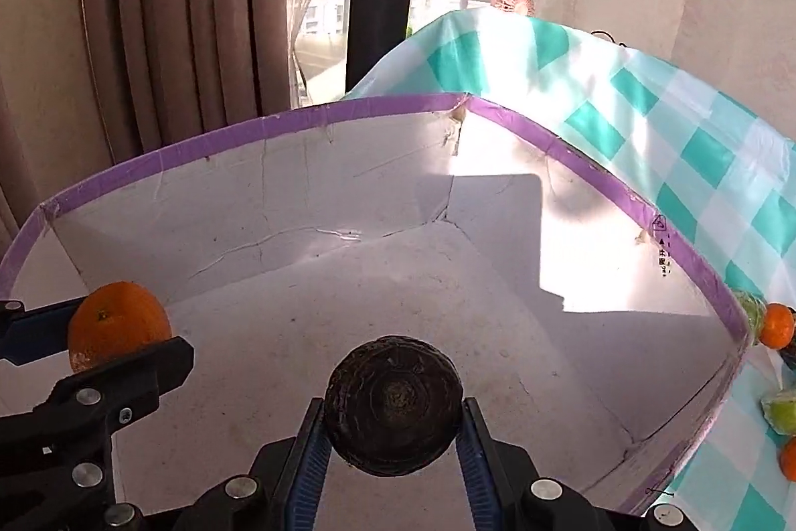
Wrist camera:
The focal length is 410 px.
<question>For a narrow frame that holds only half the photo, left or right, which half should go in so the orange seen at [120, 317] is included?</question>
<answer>Left.</answer>
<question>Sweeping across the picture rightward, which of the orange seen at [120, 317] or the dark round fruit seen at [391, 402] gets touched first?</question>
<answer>The orange.</answer>
